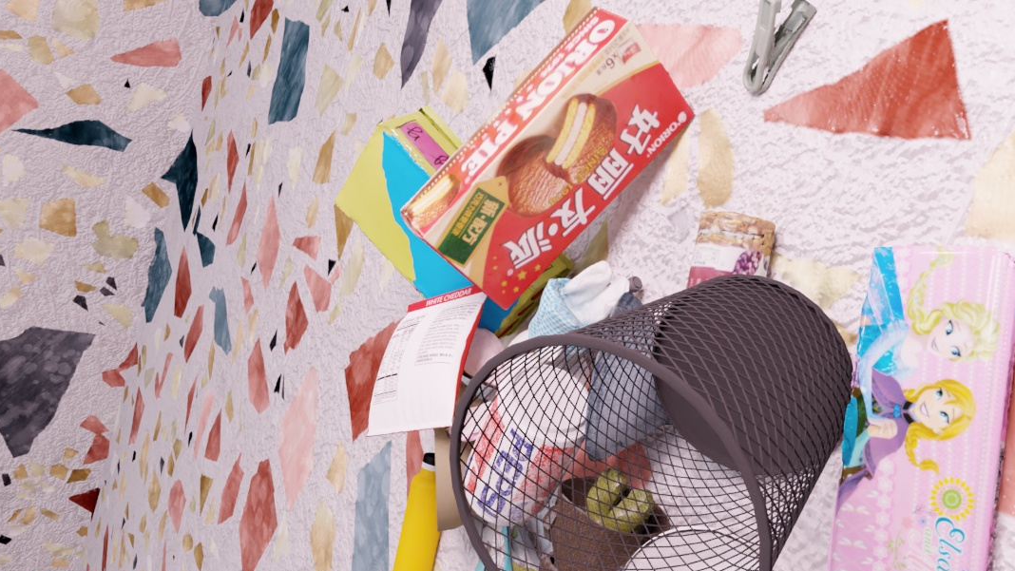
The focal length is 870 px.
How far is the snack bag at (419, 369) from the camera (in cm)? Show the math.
Edge pixels: (483, 292), (369, 435)
Physical span ≈ 16.8 cm
Span in the image = √((483 - 369)² + (435 - 292)²) = 183 px
Depth = focal length × physical span / span in the image = 870 × 16.8 / 183 = 79.9 cm
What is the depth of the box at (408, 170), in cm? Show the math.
Edge pixels: (370, 136), (534, 308)
Physical span ≈ 23.4 cm
Span in the image = √((534 - 370)² + (308 - 136)²) = 238 px
Depth = focal length × physical span / span in the image = 870 × 23.4 / 238 = 85.5 cm
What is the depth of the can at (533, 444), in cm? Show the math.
Edge pixels: (565, 369), (474, 512)
Physical span ≈ 13.9 cm
Span in the image = √((565 - 474)² + (512 - 369)²) = 169 px
Depth = focal length × physical span / span in the image = 870 × 13.9 / 169 = 71.6 cm
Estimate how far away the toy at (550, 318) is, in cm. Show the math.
Edge pixels: (465, 362), (641, 283)
Physical span ≈ 17.0 cm
Span in the image = √((641 - 465)² + (362 - 283)²) = 193 px
Depth = focal length × physical span / span in the image = 870 × 17.0 / 193 = 76.6 cm
